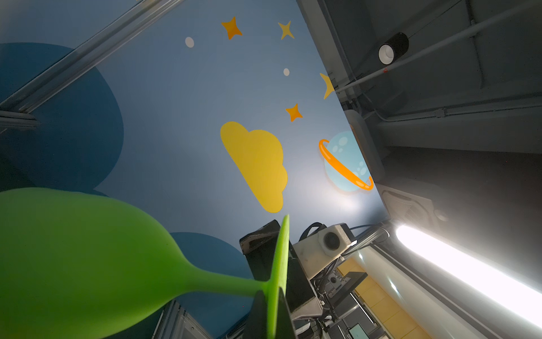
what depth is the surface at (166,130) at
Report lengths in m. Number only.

0.608

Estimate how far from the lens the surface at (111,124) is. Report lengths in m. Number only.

0.578

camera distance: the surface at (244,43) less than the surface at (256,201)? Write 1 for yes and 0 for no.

1

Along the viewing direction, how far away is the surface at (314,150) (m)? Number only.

0.708

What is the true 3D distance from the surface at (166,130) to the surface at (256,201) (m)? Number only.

0.374

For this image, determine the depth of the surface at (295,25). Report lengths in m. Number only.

0.595

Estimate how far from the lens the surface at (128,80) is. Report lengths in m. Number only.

0.558

